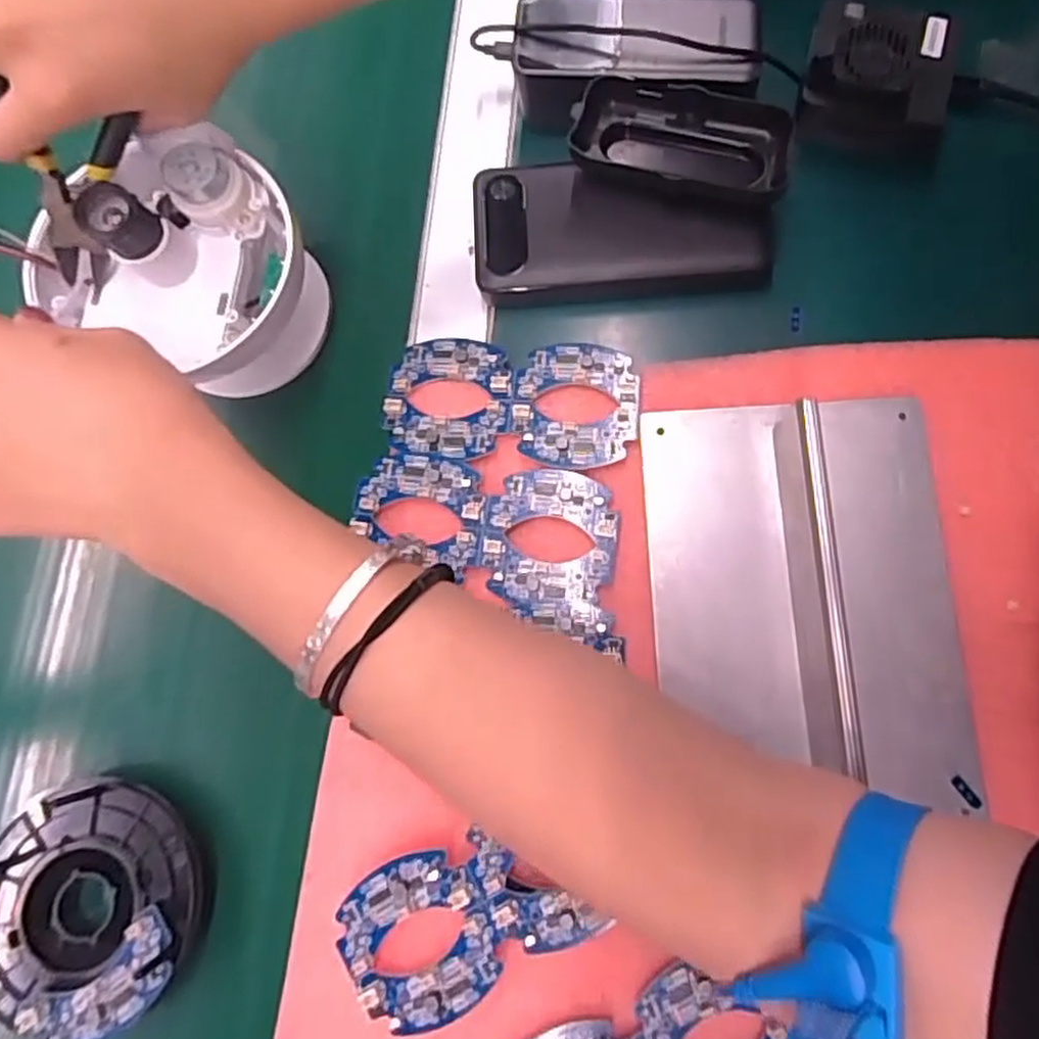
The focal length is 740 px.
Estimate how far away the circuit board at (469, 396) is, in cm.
37.8
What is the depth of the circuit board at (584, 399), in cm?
37.6
